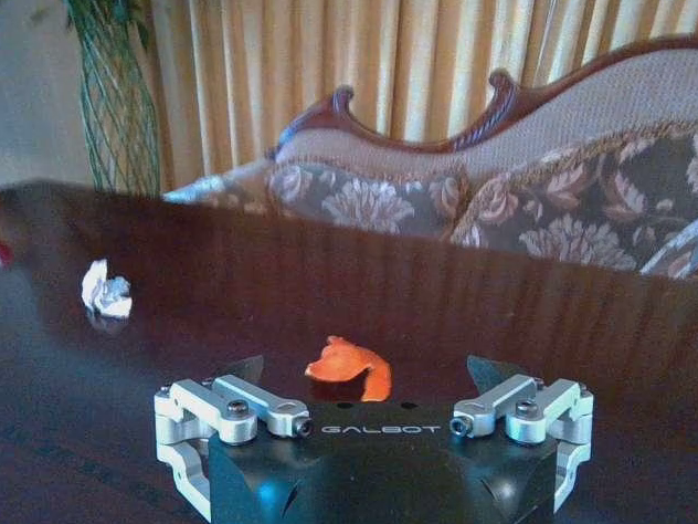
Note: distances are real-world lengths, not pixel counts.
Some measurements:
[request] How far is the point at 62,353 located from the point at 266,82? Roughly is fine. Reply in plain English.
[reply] The point at 62,353 and the point at 266,82 are 2.2 m apart.
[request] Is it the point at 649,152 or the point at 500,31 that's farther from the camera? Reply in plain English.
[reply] As for the point at 649,152 and the point at 500,31, the farther away is the point at 500,31.
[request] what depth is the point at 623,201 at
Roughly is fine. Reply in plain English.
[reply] Along the camera's viewing axis, the point at 623,201 is 1.2 m out.
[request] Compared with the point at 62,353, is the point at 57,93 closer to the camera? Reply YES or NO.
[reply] NO.
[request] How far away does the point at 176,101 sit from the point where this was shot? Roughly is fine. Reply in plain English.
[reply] Relative to the camera, the point at 176,101 sits at a depth of 2.5 m.
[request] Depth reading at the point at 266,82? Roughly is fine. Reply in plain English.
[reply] The estimated depth of the point at 266,82 from the camera is 2.3 m.
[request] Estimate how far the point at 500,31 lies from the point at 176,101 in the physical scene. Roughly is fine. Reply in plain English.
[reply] The vector from the point at 176,101 to the point at 500,31 has a length of 1.8 m.
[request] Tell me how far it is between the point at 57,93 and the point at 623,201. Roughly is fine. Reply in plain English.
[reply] From the point at 57,93 to the point at 623,201 it is 2.8 m.
